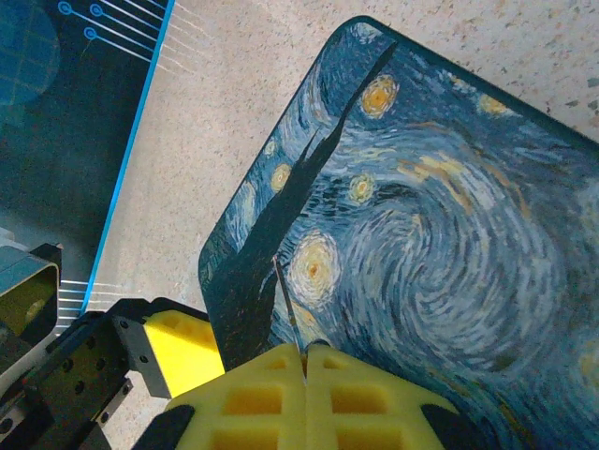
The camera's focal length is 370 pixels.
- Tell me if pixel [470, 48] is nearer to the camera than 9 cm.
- Nope
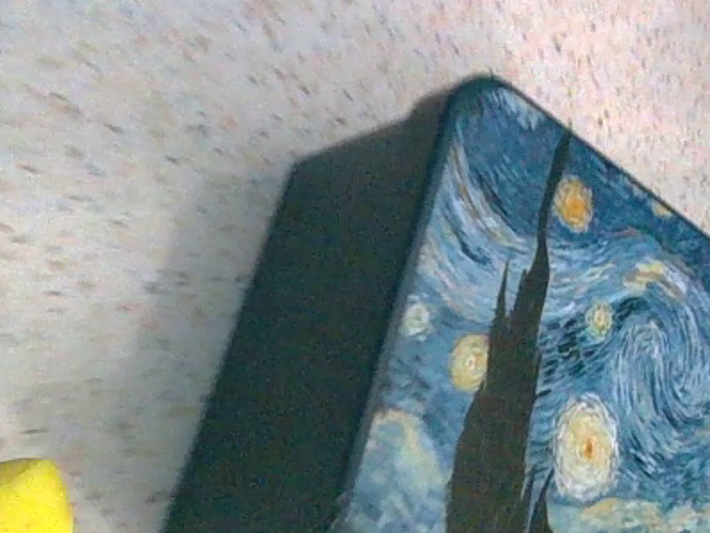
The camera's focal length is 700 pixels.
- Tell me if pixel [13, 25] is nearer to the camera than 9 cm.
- Nope
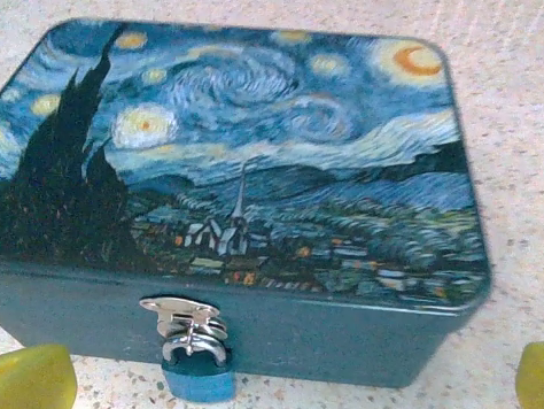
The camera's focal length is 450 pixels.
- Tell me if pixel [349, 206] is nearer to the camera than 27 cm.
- Yep
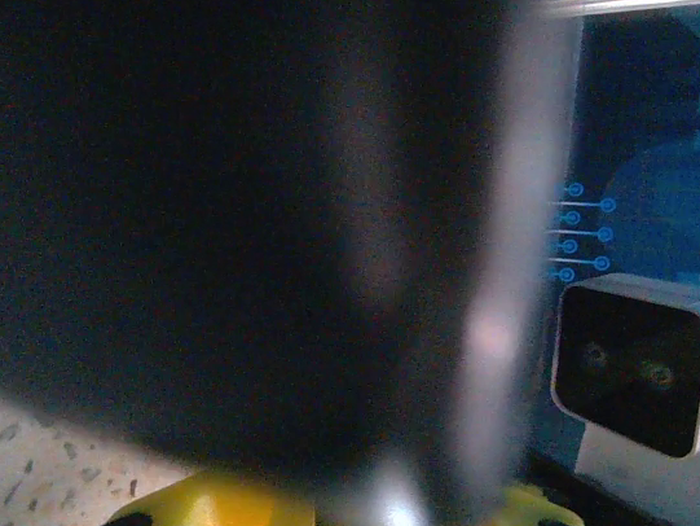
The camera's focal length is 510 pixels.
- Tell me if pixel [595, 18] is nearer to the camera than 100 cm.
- Yep
